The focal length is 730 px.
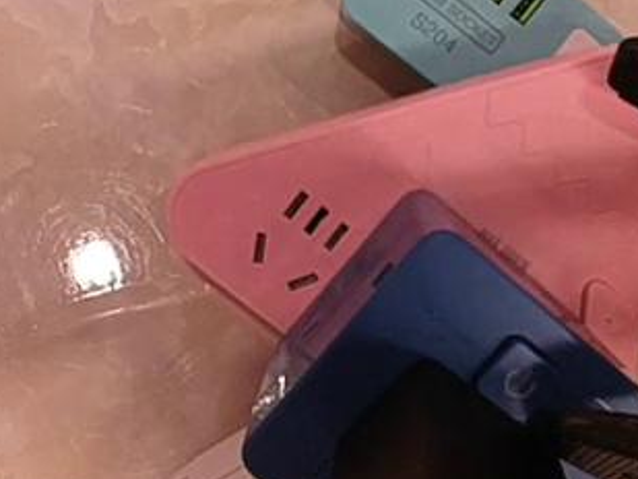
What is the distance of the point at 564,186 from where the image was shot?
175mm

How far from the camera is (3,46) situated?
0.21 m

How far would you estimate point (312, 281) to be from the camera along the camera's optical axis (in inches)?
7.12

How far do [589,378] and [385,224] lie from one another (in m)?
0.06

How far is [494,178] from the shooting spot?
17.6 cm

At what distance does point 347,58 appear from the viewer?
0.23 m

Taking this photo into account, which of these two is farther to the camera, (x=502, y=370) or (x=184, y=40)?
(x=184, y=40)

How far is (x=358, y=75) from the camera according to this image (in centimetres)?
22.8

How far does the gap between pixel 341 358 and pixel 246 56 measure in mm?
127

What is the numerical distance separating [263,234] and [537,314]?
0.260ft

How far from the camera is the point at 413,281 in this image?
0.12m

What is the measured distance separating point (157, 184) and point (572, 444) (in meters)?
0.14

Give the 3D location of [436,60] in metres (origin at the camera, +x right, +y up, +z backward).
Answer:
(0.033, 0.051, -0.201)

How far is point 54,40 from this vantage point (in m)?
0.21

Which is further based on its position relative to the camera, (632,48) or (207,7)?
(207,7)

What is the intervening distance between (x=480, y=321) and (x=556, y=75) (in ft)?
0.26

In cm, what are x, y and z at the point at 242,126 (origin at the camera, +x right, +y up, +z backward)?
(-2.3, 3.4, -21.9)

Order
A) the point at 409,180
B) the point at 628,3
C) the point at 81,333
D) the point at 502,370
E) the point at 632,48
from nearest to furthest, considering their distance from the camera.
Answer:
1. the point at 502,370
2. the point at 632,48
3. the point at 409,180
4. the point at 81,333
5. the point at 628,3

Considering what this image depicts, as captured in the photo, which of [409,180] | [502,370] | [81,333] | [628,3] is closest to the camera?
[502,370]

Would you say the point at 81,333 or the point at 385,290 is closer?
the point at 385,290

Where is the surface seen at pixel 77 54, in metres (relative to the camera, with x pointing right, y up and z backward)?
(-0.076, 0.055, -0.212)

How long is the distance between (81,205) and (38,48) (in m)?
0.05

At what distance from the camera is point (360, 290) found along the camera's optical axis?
0.13 meters
